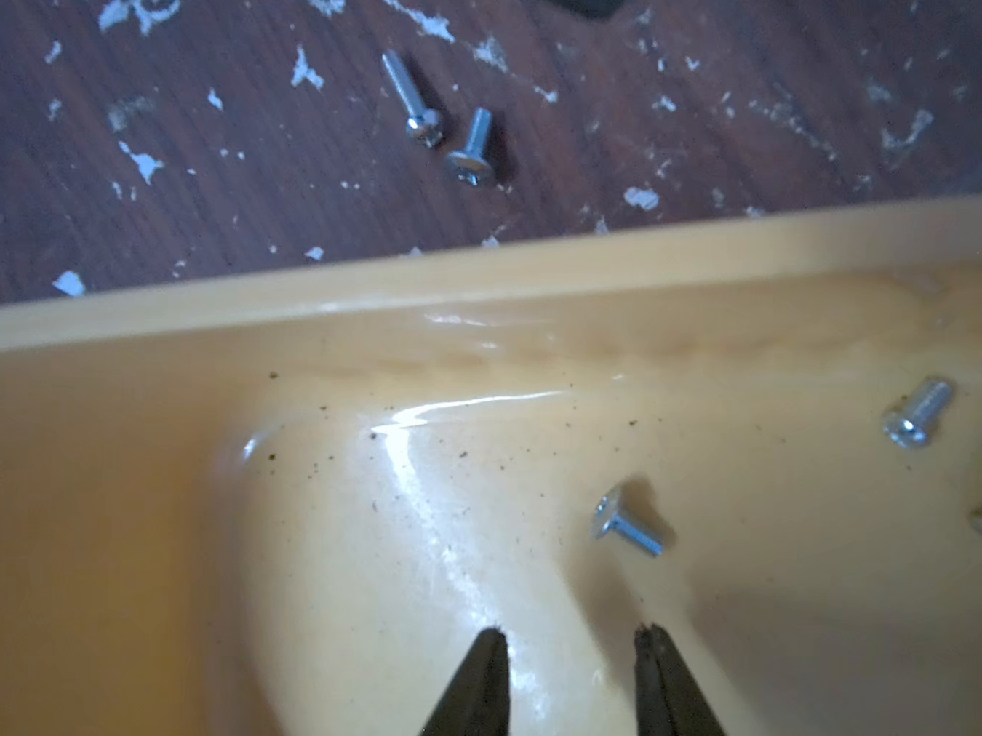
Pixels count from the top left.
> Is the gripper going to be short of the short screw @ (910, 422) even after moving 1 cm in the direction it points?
Yes.
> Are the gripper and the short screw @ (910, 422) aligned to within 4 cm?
No.
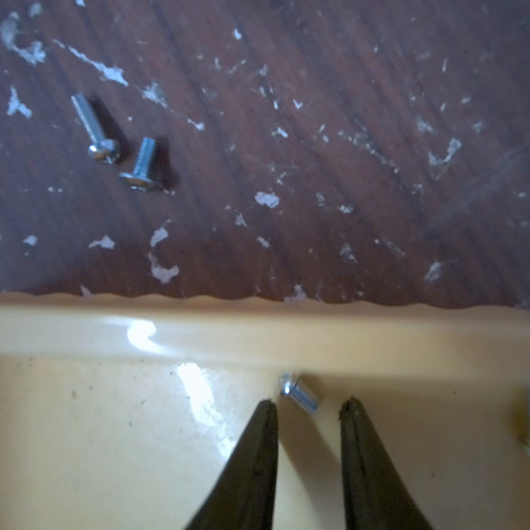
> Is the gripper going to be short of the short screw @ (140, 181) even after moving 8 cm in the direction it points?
No.
